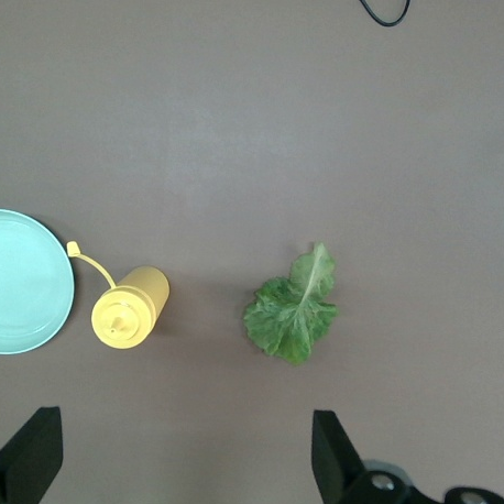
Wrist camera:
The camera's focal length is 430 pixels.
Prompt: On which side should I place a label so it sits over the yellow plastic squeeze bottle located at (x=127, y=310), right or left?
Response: Left.

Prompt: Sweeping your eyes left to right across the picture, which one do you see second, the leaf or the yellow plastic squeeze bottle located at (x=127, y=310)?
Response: The leaf.

